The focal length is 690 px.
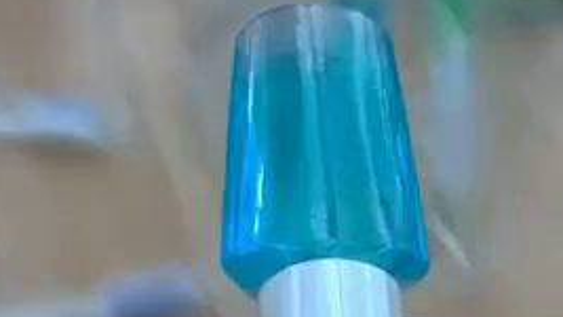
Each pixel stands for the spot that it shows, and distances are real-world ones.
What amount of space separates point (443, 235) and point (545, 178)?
0.068 meters

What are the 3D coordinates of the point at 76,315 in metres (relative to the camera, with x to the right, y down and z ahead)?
(-0.064, 0.049, 0.207)

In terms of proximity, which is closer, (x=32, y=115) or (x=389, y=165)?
(x=389, y=165)

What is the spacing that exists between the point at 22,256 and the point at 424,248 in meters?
0.162

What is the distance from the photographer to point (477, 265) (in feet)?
0.802

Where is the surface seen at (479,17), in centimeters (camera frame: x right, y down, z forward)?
(11.8, -8.2, 42.2)

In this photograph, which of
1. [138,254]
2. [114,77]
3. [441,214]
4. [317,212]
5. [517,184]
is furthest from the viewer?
[114,77]

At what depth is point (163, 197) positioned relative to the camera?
261mm

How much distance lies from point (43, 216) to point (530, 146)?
21.4cm

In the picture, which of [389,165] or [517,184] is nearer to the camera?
[389,165]

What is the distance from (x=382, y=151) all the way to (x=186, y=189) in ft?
0.510

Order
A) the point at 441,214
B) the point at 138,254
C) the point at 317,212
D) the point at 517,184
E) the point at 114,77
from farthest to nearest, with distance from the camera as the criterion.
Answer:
the point at 114,77, the point at 517,184, the point at 441,214, the point at 138,254, the point at 317,212

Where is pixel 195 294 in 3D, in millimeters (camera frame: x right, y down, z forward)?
(-26, 41, 201)

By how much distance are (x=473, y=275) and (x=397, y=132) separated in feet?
0.420

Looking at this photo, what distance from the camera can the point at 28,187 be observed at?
0.852ft

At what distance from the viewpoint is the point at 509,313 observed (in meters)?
0.225

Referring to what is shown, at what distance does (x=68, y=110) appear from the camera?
0.917 feet

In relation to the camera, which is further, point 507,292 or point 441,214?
point 441,214

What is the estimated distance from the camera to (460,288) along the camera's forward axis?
234 millimetres

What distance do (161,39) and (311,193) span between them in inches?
10.99

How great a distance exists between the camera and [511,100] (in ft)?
1.156

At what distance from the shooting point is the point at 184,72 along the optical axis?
1.137ft

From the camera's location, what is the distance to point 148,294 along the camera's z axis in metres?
0.198
